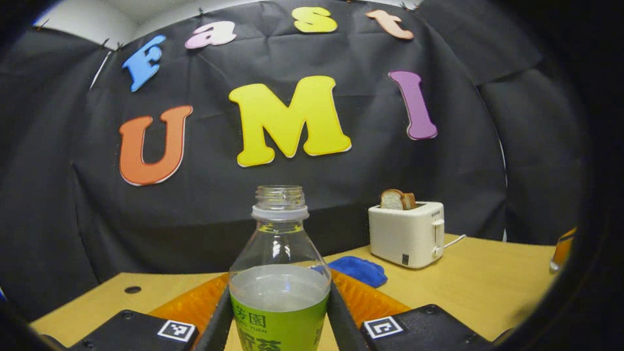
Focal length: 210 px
farther target (the white toaster @ (406, 233), the spot at pixel (272, 129)) ... the spot at pixel (272, 129)
closer to camera (the blue cloth @ (359, 270) vs the spot at pixel (355, 123)) ... the blue cloth @ (359, 270)
the spot at pixel (451, 187)/the spot at pixel (140, 227) farther from lens ... the spot at pixel (451, 187)
distance camera to the spot at pixel (206, 325) ... 59 mm
distance camera to the spot at pixel (279, 321) ... 79 mm
